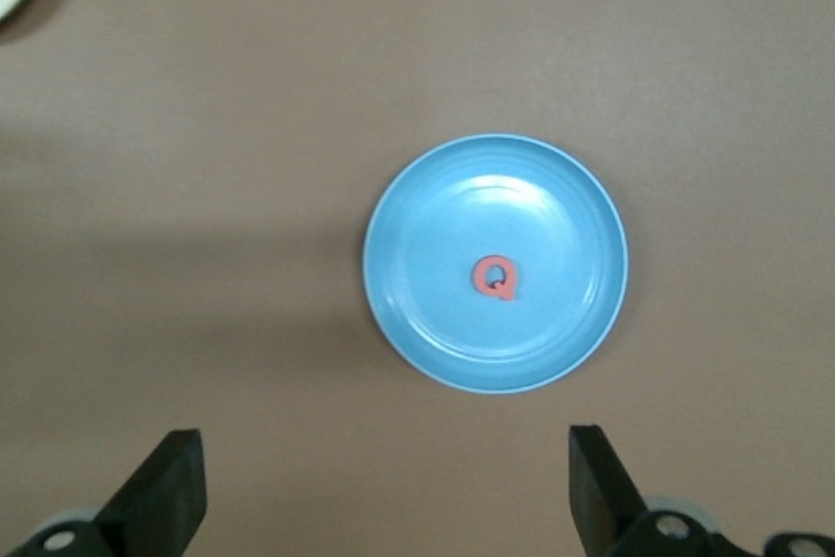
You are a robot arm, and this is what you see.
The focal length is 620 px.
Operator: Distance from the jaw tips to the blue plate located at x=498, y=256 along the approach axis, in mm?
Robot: Around 321 mm forward.
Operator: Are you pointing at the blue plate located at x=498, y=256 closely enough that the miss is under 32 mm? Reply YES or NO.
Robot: NO
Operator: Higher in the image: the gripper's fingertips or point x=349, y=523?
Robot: The gripper's fingertips are higher in the image.
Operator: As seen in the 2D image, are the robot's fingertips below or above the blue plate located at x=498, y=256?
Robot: In the 2D image, the robot's fingertips are below the blue plate located at x=498, y=256.
